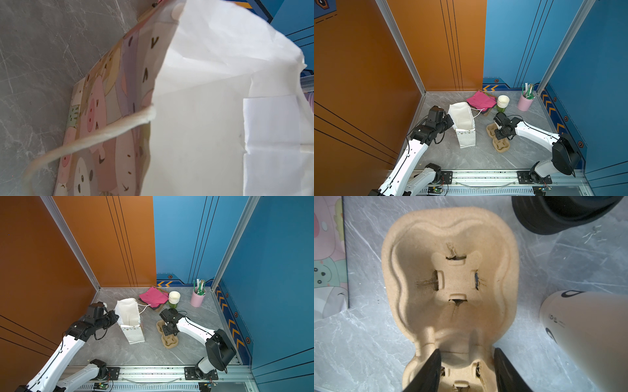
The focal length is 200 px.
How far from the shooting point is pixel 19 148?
0.25 metres

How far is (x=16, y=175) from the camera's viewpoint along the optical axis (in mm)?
248

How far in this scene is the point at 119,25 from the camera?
0.38m

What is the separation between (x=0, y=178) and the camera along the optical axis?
23.7 centimetres

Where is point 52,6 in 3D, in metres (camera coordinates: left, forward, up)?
(0.165, 0.306, 0.133)

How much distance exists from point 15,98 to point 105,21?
0.636ft

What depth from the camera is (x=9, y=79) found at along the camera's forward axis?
25.7cm

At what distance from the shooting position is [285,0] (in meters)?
0.59

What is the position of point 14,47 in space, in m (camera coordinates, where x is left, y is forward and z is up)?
(0.200, 0.266, 0.066)

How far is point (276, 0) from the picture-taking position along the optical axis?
0.59m

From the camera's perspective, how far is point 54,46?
0.988ft

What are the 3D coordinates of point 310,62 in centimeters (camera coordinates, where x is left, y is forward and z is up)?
(-53.7, 77.9, 11.4)

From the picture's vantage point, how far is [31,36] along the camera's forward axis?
0.28 metres
